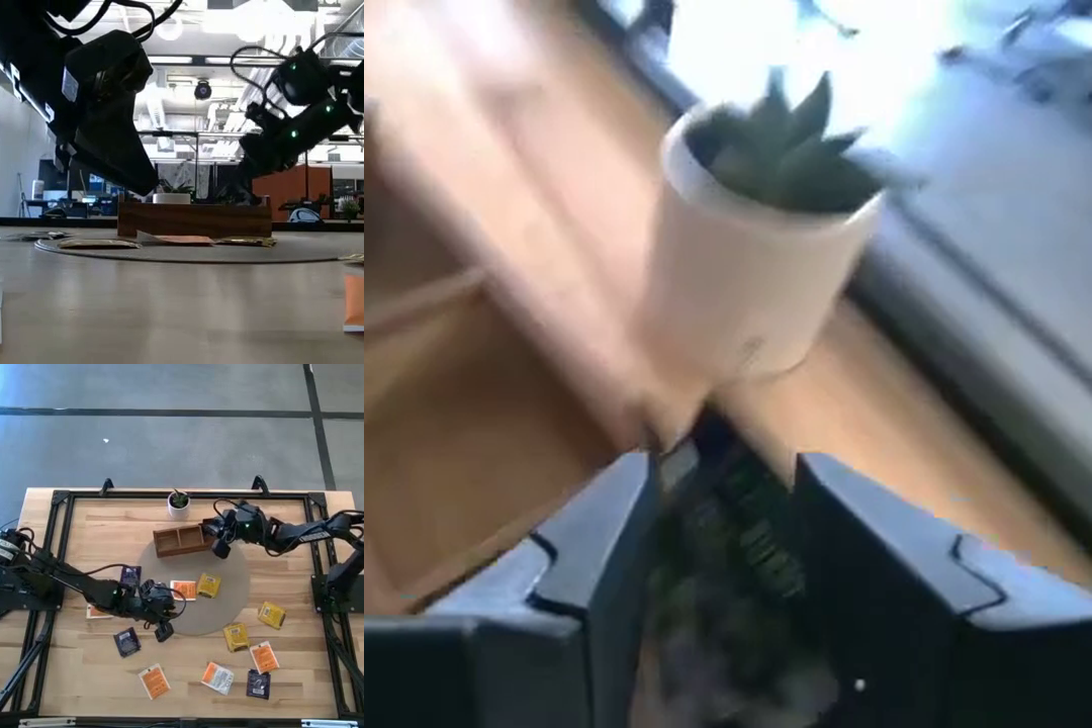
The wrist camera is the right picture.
The distance between the lens and the dark sachet at (718, 530) is 7.8 in.
